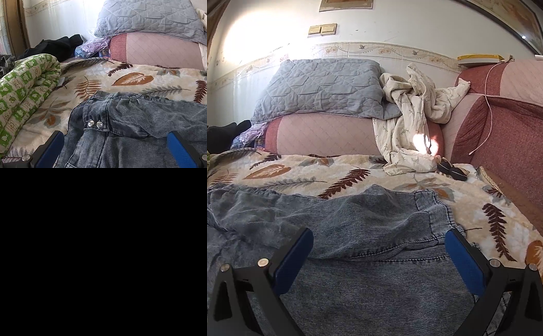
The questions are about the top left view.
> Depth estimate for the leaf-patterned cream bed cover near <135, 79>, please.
0.496 m or so.
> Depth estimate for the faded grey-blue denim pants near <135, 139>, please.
0.232 m or so.
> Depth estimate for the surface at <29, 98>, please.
0.362 m or so.
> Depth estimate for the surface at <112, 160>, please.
0.186 m or so.
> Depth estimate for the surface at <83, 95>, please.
0.422 m or so.
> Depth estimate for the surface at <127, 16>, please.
0.553 m or so.
